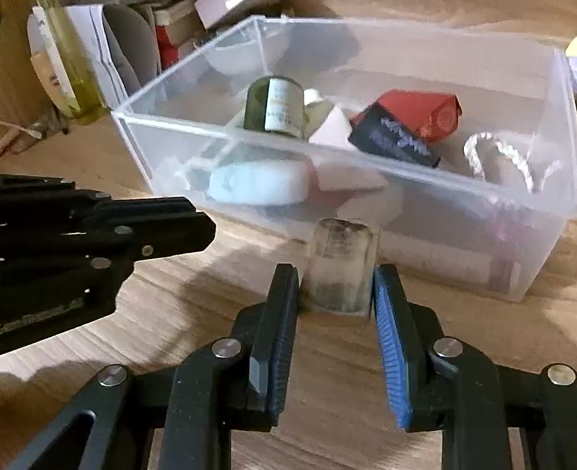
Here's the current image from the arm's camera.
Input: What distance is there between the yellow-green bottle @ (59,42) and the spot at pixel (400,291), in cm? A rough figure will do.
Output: 43
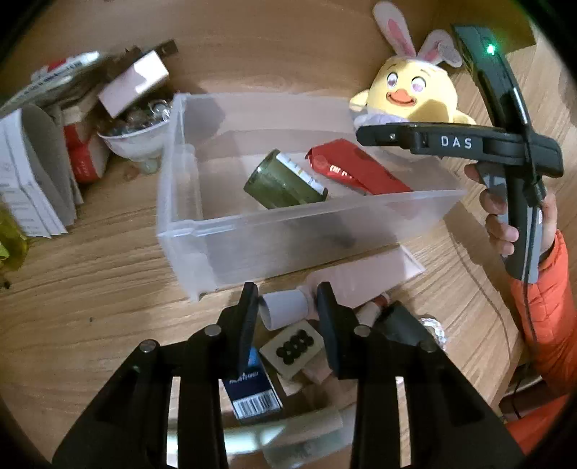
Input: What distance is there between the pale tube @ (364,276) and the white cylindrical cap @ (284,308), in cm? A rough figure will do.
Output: 8
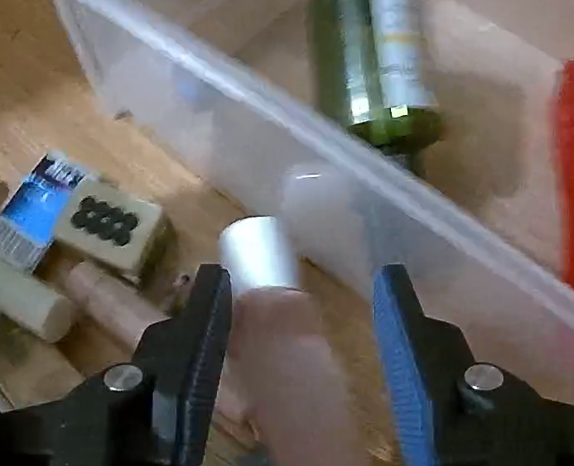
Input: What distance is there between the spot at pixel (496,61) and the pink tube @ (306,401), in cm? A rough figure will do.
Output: 17
